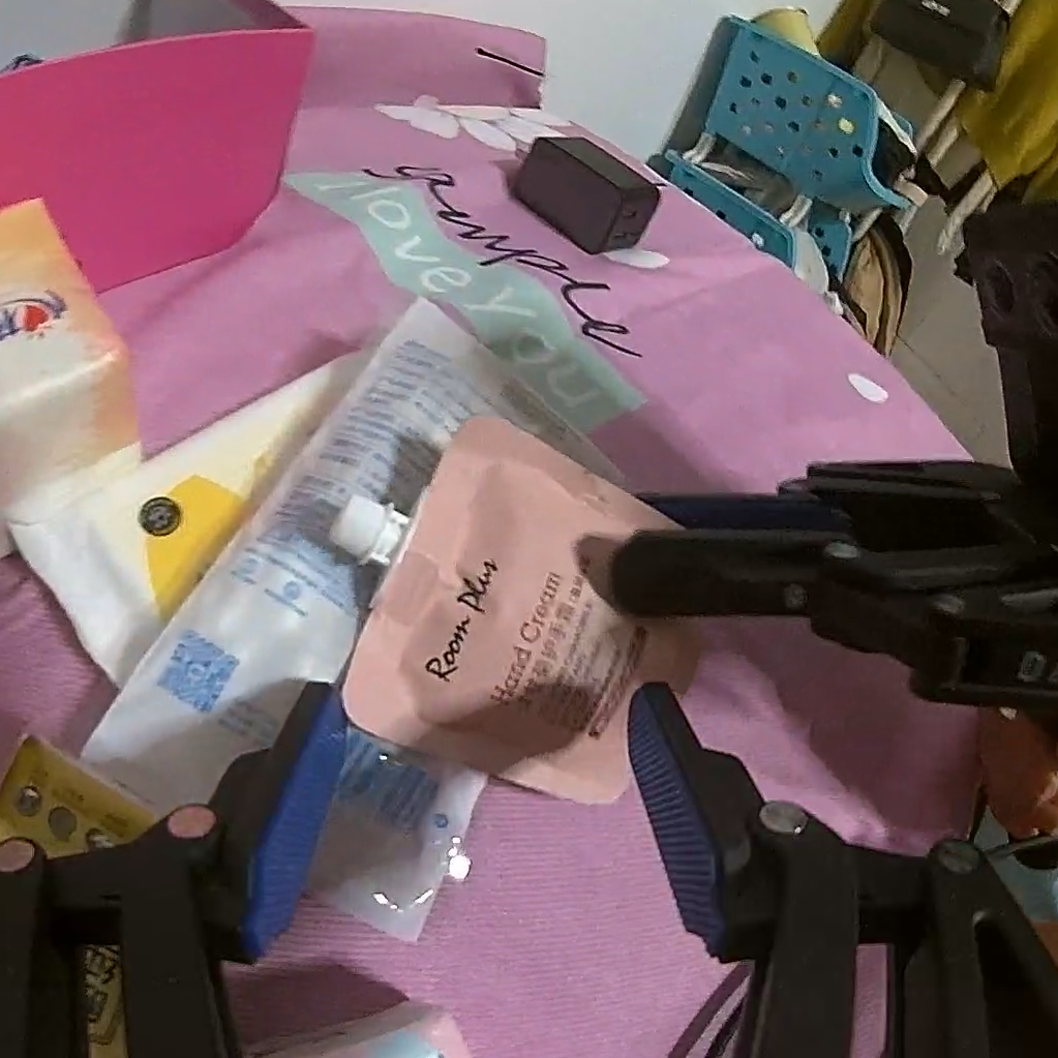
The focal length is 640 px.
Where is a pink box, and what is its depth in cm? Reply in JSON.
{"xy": [97, 148], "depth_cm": 13.5}
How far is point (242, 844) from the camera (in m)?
0.073
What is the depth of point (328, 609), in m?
0.126
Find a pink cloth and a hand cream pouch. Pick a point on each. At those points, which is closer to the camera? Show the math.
Pink cloth: at (771, 354), depth ~ 30.0 cm
Hand cream pouch: at (511, 633), depth ~ 13.3 cm
Depths: 13.3 < 30.0
Answer: hand cream pouch
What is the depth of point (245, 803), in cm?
8.1
